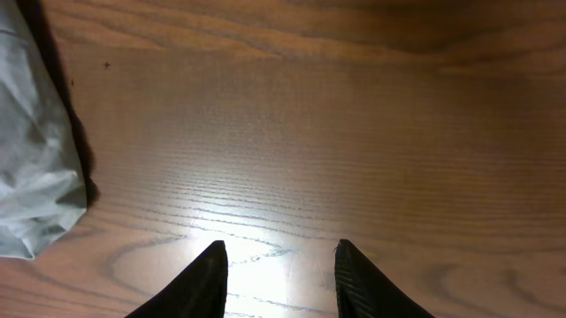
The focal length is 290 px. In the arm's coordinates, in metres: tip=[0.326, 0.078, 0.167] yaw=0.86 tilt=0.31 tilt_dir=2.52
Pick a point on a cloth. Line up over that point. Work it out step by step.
Cloth: at (42, 182)
Going straight down, the gripper lands at: (286, 172)
Error right in the picture ≈ -0.242 m
Error up in the picture ≈ -0.013 m
Picture right, in the arm's axes = (cos(yaw), sin(yaw)) = (cos(0.86), sin(0.86)) = (0.652, 0.758)
Picture up, in the arm's axes = (-sin(yaw), cos(yaw)) = (-0.758, 0.652)
Move = error right · picture right + error up · picture up = -0.242 · (0.652, 0.758) + (-0.013) · (-0.758, 0.652) = (-0.148, -0.192) m
New position = tip + move = (0.326, 0.078) + (-0.148, -0.192) = (0.178, -0.114) m
Length of the move = √((-0.148)² + (-0.192)²) = 0.242 m
Already lined up (within 0.02 m)? 0.242 ≥ 0.02, so no
